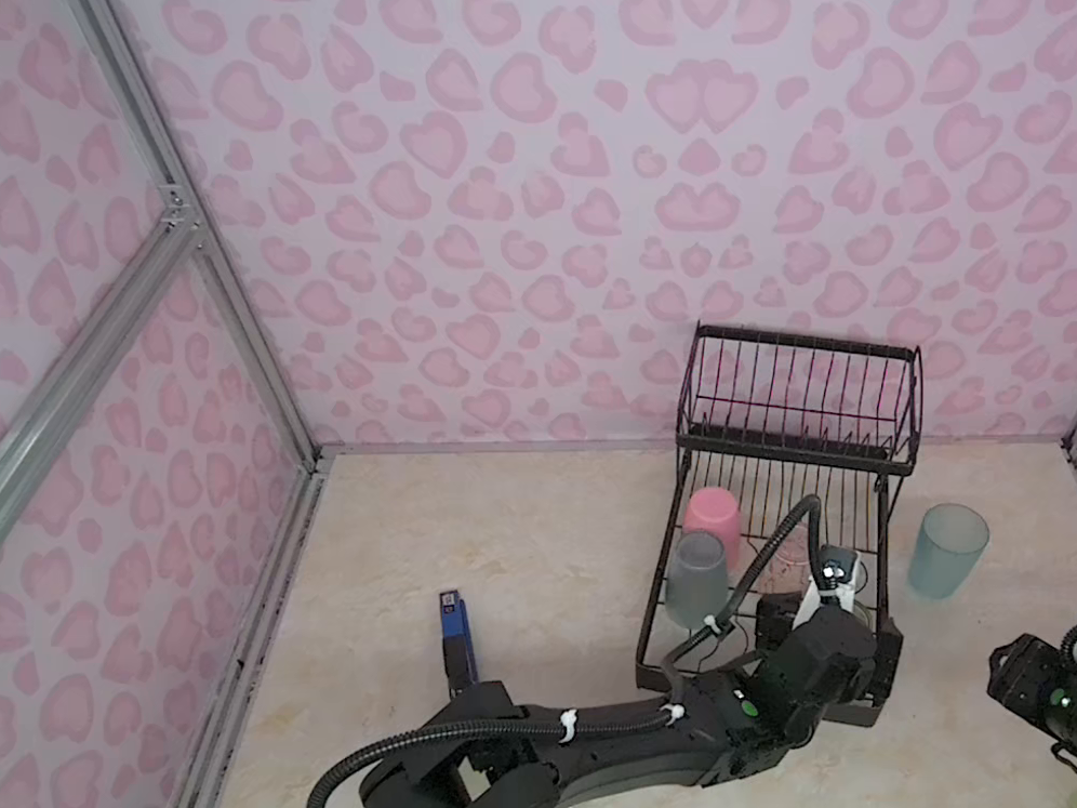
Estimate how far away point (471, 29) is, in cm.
83.8
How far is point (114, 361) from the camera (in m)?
0.790
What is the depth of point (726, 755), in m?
0.608
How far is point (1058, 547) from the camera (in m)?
1.115
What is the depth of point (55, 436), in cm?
71.8
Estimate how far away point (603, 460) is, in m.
1.212
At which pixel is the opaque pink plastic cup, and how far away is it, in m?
(715, 510), 0.989 m
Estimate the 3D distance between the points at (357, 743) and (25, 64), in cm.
73.5
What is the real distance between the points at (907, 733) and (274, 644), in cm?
78.9
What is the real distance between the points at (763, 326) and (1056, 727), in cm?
62.9
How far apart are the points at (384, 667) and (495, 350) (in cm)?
45.3
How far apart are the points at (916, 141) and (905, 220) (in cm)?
9.4
